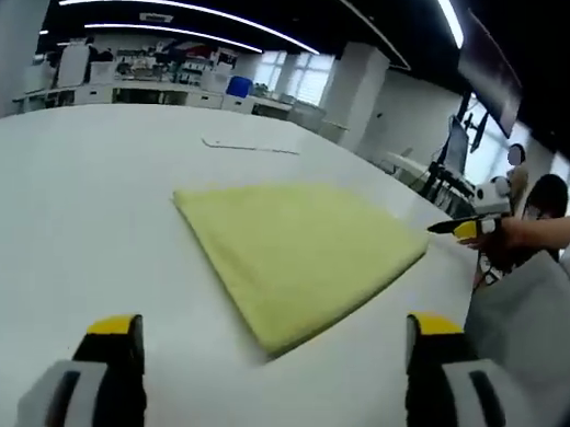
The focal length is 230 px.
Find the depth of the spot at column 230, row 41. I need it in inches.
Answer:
About 209.2 inches
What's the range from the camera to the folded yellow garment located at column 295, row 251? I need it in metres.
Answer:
About 0.259 metres
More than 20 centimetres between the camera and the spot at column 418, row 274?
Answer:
Yes
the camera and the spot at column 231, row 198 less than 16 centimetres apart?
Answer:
No
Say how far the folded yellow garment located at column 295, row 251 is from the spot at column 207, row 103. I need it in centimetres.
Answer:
About 242.4 centimetres
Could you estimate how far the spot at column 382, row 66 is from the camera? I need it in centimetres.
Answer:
About 396.1 centimetres
